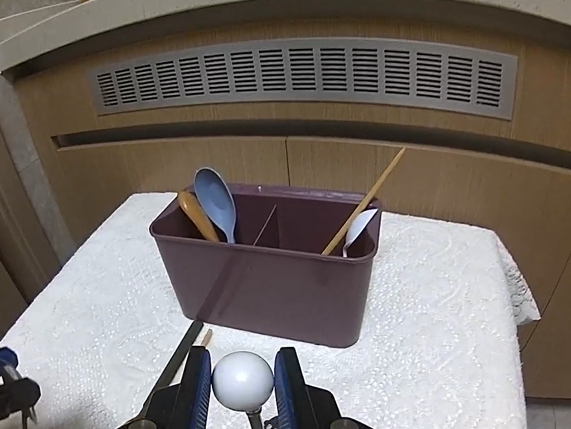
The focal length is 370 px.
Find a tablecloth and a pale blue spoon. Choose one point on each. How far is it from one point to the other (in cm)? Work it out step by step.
Tablecloth: pixel (425, 334), depth ≈ 30.8 cm
Pale blue spoon: pixel (216, 204), depth ≈ 35.0 cm
Gap across the image ≈ 22.7 cm
Depth gap = 35.0 − 30.8 = 4.2 cm
Straight-line distance = √(gap across the image² + depth gap²) = √(22.7² + 4.2²) = 23.1 cm
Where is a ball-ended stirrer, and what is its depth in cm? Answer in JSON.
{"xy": [242, 382], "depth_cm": 11.0}
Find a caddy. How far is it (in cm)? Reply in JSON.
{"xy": [274, 286], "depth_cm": 29.1}
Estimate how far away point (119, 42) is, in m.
0.45
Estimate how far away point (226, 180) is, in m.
0.54
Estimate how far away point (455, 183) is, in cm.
40.7
